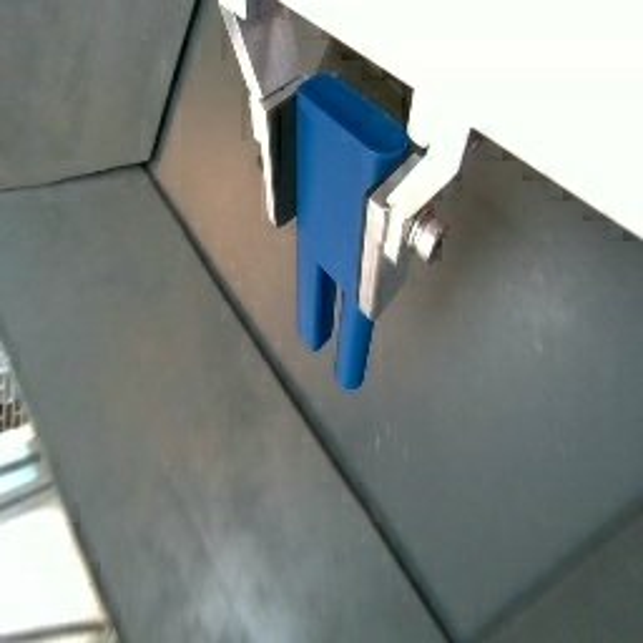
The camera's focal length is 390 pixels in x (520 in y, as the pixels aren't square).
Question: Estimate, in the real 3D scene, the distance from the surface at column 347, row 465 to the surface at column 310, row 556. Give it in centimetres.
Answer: It comes to 6.6 cm.

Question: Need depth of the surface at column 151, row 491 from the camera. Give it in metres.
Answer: Approximately 0.352 m.

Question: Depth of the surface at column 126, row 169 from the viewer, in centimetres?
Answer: That's 48.5 cm.

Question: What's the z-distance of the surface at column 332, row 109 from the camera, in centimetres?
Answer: Roughly 12.0 cm from the viewpoint.

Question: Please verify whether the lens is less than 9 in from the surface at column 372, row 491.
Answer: no

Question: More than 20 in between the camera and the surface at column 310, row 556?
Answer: no

